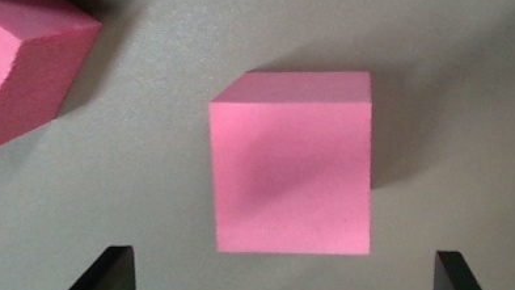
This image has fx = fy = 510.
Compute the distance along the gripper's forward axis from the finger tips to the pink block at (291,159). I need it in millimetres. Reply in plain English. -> Ignoring sideways offset, the pink block at (291,159) is ahead of the fingertips along the gripper's axis by 27 millimetres.
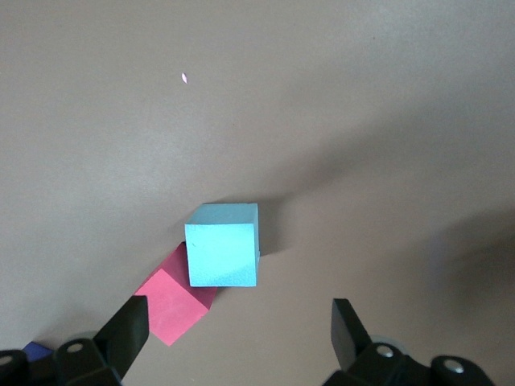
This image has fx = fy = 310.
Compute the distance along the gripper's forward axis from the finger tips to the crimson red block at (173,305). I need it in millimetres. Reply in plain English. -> Ignoring sideways offset, the crimson red block at (173,305) is ahead of the fingertips along the gripper's axis by 118 millimetres.
